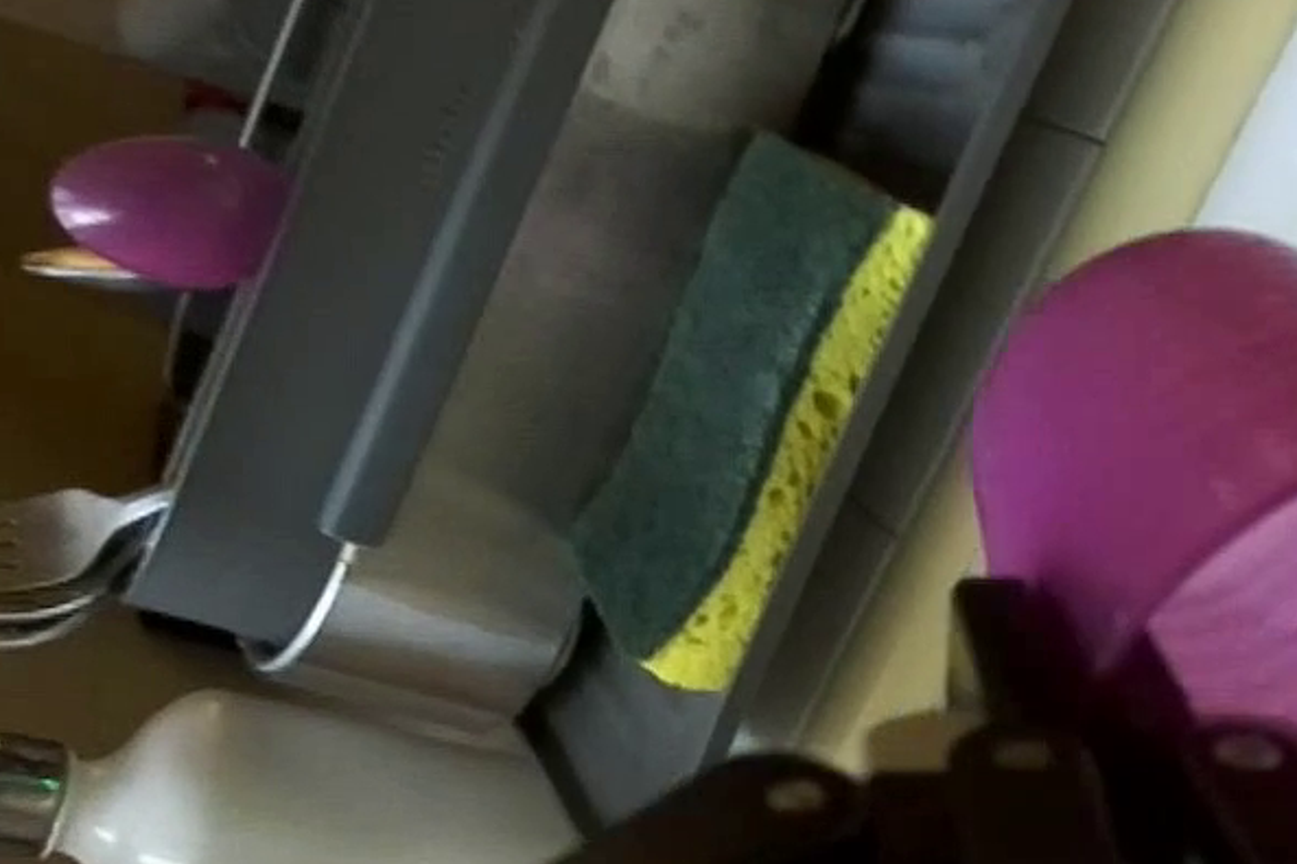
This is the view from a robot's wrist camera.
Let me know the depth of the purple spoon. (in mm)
around 351 mm
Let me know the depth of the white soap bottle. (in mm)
around 442 mm
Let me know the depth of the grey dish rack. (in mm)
around 371 mm
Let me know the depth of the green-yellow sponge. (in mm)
around 350 mm
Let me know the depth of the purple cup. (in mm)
around 156 mm
